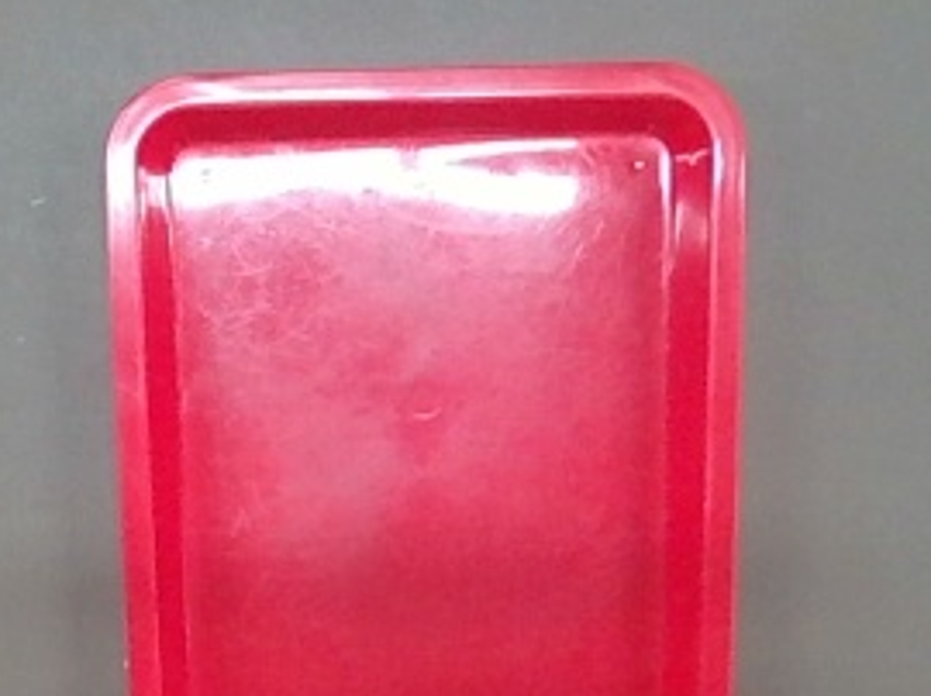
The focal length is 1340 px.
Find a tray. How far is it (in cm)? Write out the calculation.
Pixel: (429, 304)
Endpoints: (122, 458), (732, 450)
Span in pixels = sqrt((732 - 122)^2 + (458 - 450)^2) = 610 px
True span ≈ 26.0 cm
Distance = focal length * true span / span in pixels = 1340 * 26.0 / 610 = 57.1 cm
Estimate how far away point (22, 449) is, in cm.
59.9
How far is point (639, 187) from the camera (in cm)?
57.0
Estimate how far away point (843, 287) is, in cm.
58.0
